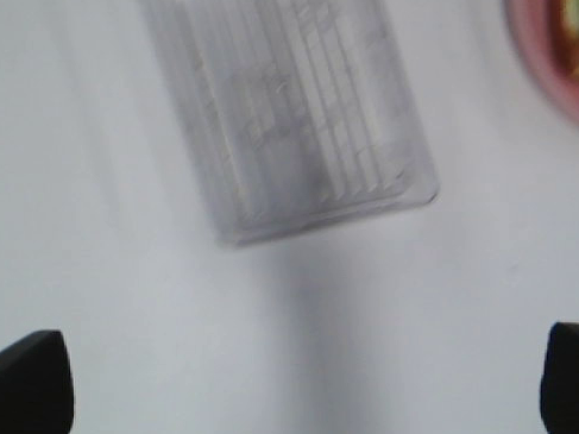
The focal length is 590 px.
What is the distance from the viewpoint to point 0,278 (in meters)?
0.376

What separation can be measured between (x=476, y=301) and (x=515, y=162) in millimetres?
97

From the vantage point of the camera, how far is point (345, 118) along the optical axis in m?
0.386

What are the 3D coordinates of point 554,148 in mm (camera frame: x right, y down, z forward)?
(178, -46, 392)

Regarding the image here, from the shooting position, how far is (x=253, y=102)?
38.3 cm

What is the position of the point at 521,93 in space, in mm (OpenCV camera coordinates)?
(155, -83, 391)

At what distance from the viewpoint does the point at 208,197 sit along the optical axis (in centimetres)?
38.2

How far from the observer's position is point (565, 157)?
392 mm

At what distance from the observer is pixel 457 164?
390 mm

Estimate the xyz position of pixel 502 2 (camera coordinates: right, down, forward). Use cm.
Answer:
(14.2, -14.3, 39.0)

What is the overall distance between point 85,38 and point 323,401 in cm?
27.9

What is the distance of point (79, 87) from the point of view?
1.241ft

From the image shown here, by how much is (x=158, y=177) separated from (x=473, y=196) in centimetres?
20.8

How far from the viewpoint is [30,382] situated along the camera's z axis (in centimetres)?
10.5

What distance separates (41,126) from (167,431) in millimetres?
209

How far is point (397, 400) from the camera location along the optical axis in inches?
15.21

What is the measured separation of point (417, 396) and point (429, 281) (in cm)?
7.6

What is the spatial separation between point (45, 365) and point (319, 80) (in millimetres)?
306
